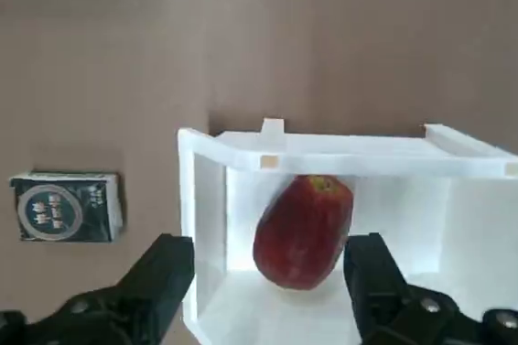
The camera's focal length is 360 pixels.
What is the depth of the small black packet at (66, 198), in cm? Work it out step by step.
Real size ≈ 5.6 cm
Edge pixels: (65, 242), (67, 172)
Apparent size = sqrt((67 - 65)^2 + (242 - 172)^2) = 70 px
Distance = focal length * real size / apparent size = 360 * 5.6 / 70 = 28.8 cm
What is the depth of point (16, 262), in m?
0.312
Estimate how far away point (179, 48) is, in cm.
28.2
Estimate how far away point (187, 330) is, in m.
0.331
